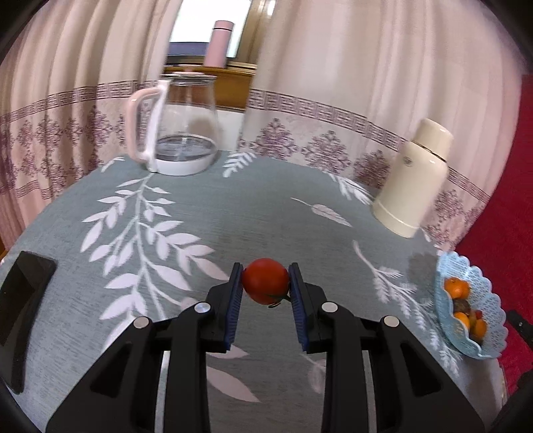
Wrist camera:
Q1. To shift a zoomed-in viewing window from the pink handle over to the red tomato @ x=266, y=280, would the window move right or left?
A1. Right.

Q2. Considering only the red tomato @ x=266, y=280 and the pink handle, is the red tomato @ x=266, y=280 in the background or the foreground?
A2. The foreground.

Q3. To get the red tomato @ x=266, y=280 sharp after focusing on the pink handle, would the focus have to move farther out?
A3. No.

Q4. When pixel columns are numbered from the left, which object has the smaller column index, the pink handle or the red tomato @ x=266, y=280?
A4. The pink handle.

